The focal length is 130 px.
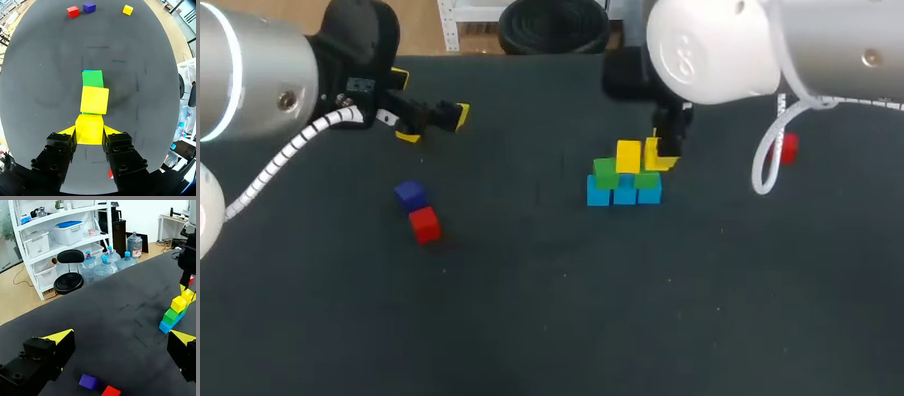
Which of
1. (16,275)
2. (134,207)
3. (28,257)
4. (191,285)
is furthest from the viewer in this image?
(16,275)

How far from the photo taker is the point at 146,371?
0.848 ft

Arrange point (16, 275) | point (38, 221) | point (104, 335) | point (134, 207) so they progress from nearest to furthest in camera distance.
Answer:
point (104, 335) → point (38, 221) → point (134, 207) → point (16, 275)

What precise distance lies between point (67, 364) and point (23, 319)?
0.259 m

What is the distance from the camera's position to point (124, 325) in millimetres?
368

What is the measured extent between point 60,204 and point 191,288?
149.1 cm

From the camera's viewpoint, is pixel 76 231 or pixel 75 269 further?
pixel 75 269

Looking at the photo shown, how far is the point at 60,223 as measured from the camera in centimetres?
144.2

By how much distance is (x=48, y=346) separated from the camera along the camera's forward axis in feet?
0.243

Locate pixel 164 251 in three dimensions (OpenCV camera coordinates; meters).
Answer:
(1.286, -0.911, 2.176)

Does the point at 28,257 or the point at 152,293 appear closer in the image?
the point at 152,293

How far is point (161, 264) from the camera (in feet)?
1.918

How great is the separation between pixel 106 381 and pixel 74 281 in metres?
1.081

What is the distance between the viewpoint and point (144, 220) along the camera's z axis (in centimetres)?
207.8

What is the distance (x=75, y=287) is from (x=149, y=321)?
92.0cm

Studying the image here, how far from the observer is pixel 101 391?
0.243m

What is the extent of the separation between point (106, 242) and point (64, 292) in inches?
41.63

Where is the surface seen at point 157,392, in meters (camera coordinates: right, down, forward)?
(0.119, 0.221, 0.212)

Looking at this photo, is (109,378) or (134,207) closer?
(109,378)

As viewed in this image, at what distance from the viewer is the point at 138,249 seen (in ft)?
6.425

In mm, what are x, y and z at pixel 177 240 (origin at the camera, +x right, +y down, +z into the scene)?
(1623, -1181, 2128)

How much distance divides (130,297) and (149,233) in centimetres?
246.5

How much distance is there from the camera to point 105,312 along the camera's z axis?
41.6 cm
